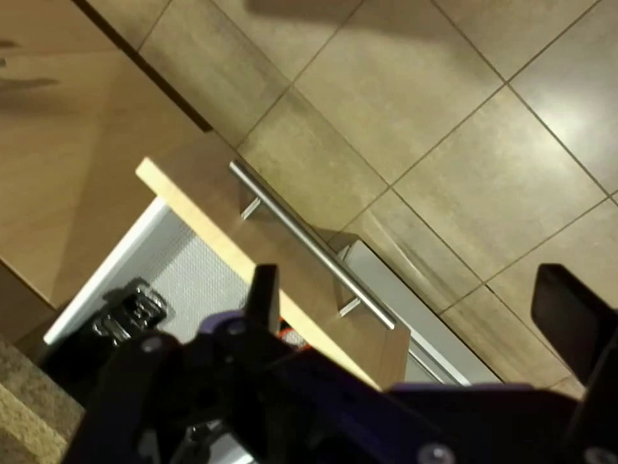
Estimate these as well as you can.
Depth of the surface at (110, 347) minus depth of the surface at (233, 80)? About -60.4 cm.
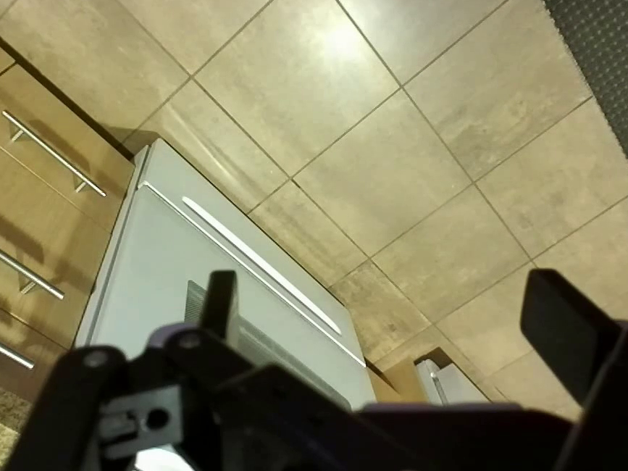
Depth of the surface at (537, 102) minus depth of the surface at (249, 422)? About 130.2 cm.
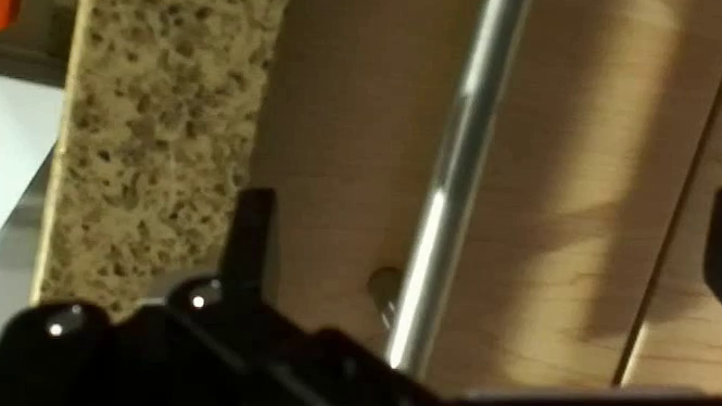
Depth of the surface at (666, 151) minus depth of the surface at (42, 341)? About 12.2 cm.
